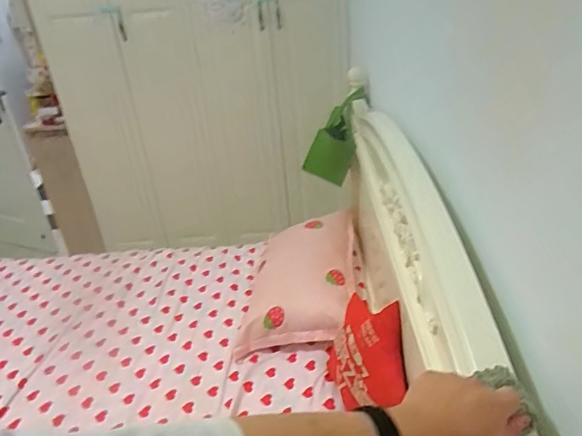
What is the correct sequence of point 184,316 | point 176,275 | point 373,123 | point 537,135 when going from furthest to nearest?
point 176,275
point 184,316
point 373,123
point 537,135

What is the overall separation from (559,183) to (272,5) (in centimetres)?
170.5

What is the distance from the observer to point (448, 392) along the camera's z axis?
485 mm

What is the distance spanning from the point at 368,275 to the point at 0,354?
1278 millimetres

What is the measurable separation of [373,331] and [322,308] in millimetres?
366

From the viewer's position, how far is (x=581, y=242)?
0.879m

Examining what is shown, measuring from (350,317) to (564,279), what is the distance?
58.2 cm

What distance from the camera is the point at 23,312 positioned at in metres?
1.873

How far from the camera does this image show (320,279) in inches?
63.77

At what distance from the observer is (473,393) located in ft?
1.572

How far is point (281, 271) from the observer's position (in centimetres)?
180.8

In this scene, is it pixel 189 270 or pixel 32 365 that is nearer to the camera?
pixel 32 365

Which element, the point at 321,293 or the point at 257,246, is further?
the point at 257,246

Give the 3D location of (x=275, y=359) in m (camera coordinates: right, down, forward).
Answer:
(-0.047, 0.442, 1.531)

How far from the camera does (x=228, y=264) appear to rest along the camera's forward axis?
2.029 metres

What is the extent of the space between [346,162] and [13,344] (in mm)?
1329

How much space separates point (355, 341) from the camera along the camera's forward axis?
1273 mm

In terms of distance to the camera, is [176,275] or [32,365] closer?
[32,365]

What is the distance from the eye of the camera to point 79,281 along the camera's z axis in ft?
6.849

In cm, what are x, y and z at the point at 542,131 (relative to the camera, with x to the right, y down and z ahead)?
(46.4, -15.9, 89.8)

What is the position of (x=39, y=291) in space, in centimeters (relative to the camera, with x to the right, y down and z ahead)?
(-102.1, 30.0, 204.4)

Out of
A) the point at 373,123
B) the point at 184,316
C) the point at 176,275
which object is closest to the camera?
the point at 373,123

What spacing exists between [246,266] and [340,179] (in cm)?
51.3
